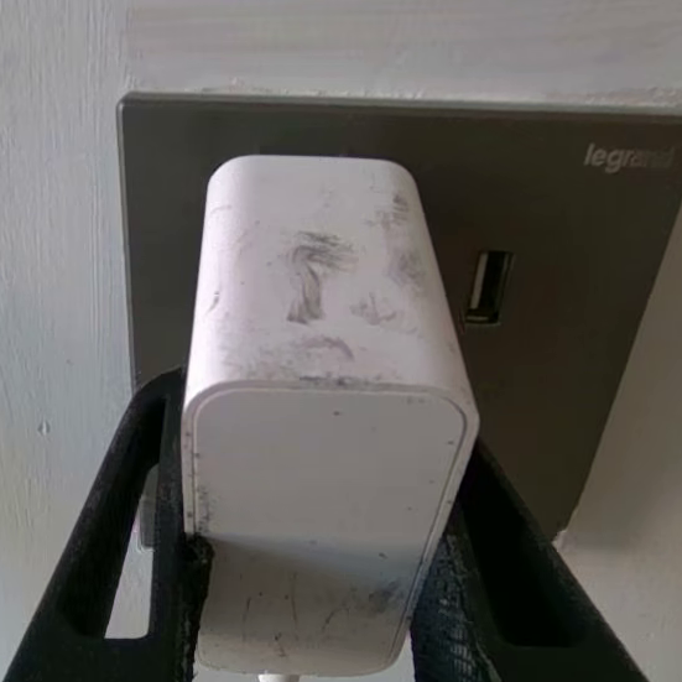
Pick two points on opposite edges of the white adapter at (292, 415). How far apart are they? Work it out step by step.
True size ≈ 3.3 cm
Edges: (184, 412), (477, 421)
Size in the image = √((477 - 184)² + (421 - 412)²) = 293 px
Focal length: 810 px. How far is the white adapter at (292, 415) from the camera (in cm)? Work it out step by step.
Depth = focal length × true size / size in the image = 810 × 3.3 / 293 = 9.1 cm
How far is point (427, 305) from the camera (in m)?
0.098
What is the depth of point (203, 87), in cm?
13.5
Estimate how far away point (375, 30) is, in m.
0.130
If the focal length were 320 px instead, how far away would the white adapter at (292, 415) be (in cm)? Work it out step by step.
Depth = focal length × true size / size in the image = 320 × 3.3 / 293 = 3.6 cm
